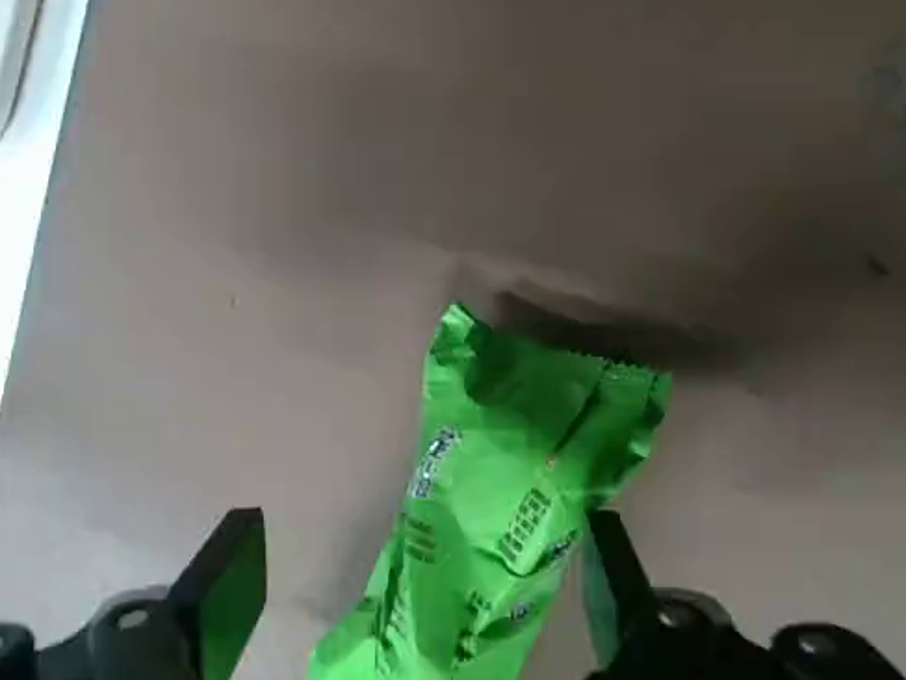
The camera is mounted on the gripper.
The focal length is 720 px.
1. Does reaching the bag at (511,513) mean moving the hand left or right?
right
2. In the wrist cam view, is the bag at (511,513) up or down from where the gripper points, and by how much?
0.3 cm up
